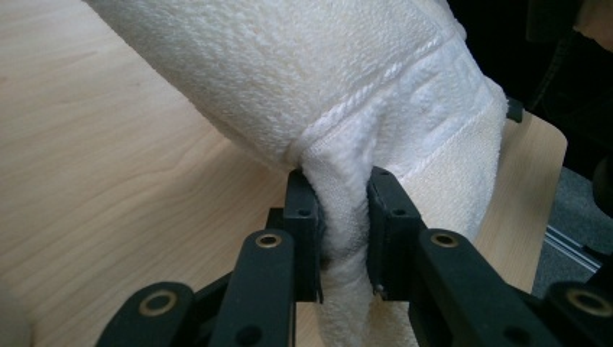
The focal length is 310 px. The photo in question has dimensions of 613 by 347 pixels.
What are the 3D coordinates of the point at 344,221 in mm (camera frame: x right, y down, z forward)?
(11, 14, 89)

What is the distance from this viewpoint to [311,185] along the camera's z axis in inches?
3.60

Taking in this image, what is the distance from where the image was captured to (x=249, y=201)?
8.80 inches

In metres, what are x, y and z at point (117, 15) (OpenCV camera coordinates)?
(-0.045, -0.038, 0.074)

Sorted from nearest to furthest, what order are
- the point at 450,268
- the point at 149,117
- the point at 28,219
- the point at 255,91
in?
1. the point at 450,268
2. the point at 255,91
3. the point at 28,219
4. the point at 149,117

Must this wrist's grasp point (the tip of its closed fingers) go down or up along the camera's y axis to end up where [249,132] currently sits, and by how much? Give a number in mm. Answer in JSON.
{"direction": "up", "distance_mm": 19}

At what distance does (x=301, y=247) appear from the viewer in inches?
3.03

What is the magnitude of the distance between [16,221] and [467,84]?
0.844 feet

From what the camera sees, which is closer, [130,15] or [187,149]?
[130,15]

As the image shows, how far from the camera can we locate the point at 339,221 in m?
0.089

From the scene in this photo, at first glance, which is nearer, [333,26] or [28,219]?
[333,26]

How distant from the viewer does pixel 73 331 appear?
0.157 m

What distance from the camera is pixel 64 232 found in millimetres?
187

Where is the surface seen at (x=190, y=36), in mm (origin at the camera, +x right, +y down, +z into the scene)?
(-27, -32, 73)

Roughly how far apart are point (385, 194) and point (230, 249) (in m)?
0.140

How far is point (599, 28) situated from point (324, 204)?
0.223m

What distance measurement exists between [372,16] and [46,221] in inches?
8.44

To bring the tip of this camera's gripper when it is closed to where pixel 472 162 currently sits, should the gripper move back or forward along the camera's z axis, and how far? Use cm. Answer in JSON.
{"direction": "forward", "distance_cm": 2.0}

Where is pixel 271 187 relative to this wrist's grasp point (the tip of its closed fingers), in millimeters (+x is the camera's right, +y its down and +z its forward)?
(-36, 3, 121)

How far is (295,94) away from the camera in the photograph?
8.5 cm

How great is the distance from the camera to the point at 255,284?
57 mm

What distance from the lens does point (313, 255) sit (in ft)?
0.253

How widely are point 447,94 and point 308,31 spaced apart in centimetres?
7.0

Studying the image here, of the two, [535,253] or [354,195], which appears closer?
[354,195]

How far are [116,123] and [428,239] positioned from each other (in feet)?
0.834

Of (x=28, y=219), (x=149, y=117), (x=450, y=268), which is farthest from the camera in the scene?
(x=149, y=117)

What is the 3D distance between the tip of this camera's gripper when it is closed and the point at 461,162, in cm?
5.9
